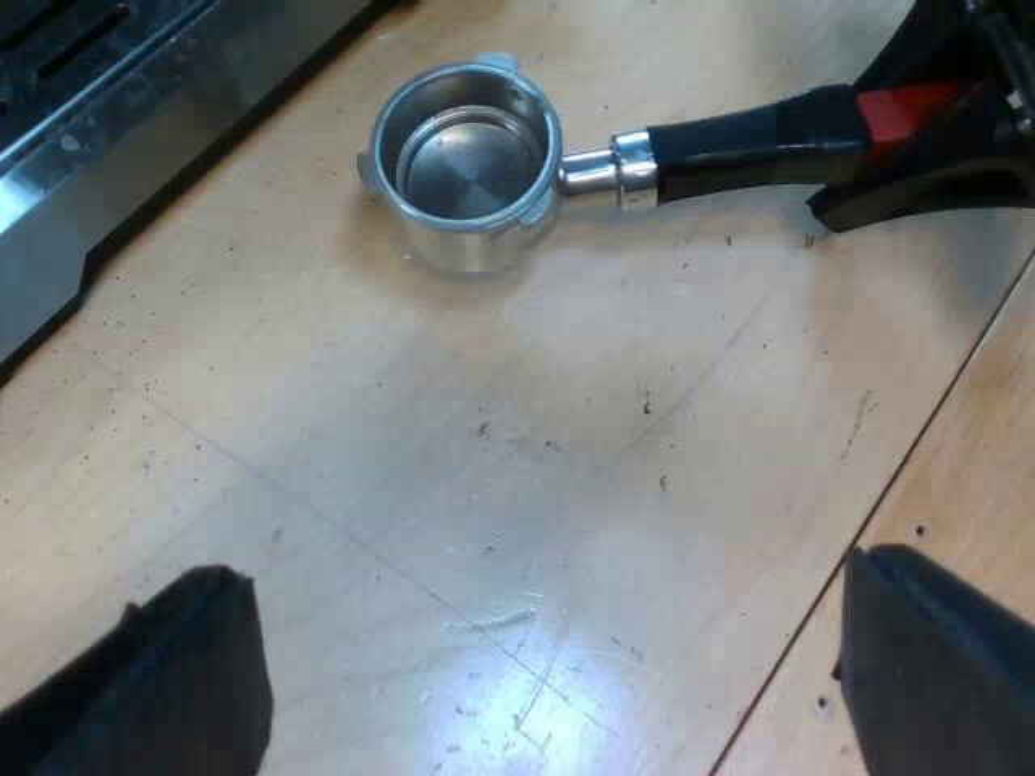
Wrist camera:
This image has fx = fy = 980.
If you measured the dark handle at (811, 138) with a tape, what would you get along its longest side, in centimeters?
7 centimeters
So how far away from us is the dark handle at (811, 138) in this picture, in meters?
0.32 meters
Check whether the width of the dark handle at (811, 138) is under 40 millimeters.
Yes
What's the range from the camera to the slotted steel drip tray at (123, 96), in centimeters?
30 centimeters
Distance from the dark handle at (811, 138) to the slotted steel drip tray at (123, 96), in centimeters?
21 centimeters
